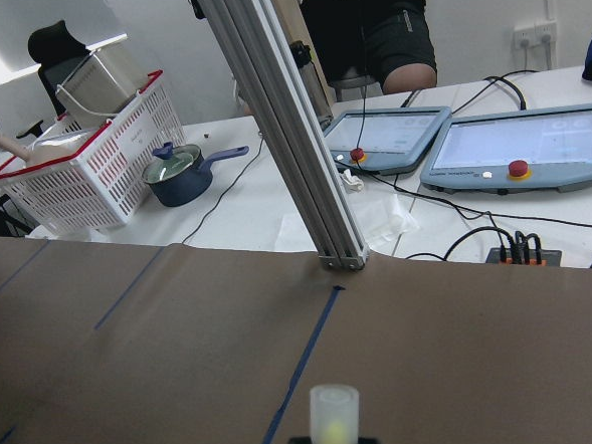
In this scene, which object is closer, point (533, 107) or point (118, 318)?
point (118, 318)

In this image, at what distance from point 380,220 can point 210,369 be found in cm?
40.7

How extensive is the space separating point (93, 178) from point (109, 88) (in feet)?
1.077

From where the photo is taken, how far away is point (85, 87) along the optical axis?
4.368 ft

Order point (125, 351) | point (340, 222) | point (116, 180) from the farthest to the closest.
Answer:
point (116, 180) → point (125, 351) → point (340, 222)

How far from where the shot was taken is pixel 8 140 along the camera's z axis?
3.831ft

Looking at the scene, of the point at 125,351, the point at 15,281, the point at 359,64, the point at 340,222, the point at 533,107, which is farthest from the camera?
the point at 359,64

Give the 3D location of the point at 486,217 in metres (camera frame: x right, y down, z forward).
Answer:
(0.314, -0.008, 0.766)

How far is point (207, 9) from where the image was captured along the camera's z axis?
0.455m

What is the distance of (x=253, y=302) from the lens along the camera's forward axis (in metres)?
0.670

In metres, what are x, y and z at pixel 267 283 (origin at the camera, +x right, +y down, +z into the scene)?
(-0.042, 0.092, 0.689)

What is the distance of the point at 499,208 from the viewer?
769mm

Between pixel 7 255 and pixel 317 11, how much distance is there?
1.139 metres

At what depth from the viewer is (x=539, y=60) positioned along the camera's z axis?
2.138 metres

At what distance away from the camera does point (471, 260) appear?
705mm

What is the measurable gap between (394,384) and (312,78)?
33.25 inches

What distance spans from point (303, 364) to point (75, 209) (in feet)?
2.978

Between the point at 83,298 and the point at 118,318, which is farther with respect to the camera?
the point at 83,298

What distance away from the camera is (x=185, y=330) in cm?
67.8

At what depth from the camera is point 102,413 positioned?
61.8cm

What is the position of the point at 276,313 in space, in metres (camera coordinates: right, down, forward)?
(-0.026, 0.125, 0.635)

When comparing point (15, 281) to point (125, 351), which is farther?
point (15, 281)

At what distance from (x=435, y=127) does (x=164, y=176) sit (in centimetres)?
66.6
